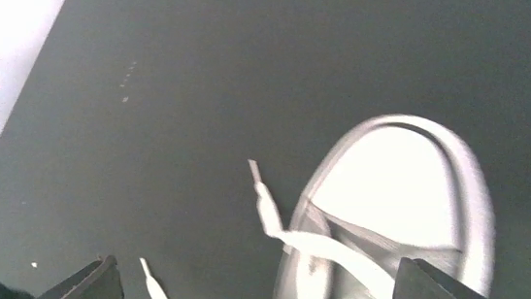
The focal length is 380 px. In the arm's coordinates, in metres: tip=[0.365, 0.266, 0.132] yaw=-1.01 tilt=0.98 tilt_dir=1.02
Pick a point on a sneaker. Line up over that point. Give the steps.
Sneaker: at (397, 191)
Where the gripper would land: (360, 286)
Error right in the picture ≈ 0.018 m
Error up in the picture ≈ 0.038 m
Picture right, in the arm's axes = (cos(yaw), sin(yaw)) = (cos(-1.01), sin(-1.01)) = (0.532, -0.847)
Picture up, in the arm's axes = (-sin(yaw), cos(yaw)) = (0.847, 0.532)
Move = error right × picture right + error up × picture up = 0.018 × (0.532, -0.847) + 0.038 × (0.847, 0.532) = (0.042, 0.005) m
Goal = tip + move = (0.365, 0.266) + (0.042, 0.005) = (0.407, 0.271) m
Length of the move = √(0.042² + 0.005²) = 0.042 m
Lined up before moving (within 0.02 m)? 0.042 ≥ 0.02, so no
